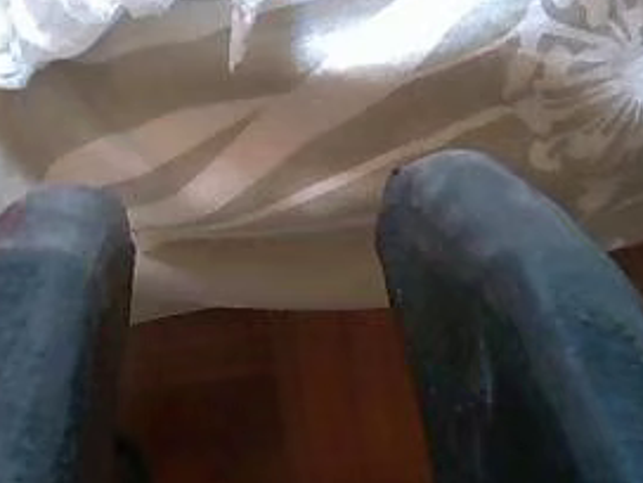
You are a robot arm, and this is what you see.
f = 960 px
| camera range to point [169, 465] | 67.9 cm |
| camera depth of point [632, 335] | 6.6 cm |
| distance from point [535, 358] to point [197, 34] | 18.3 cm |
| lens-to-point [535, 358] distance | 6.5 cm |
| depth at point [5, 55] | 22.6 cm |
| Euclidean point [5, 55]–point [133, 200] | 4.9 cm |
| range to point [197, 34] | 23.3 cm |
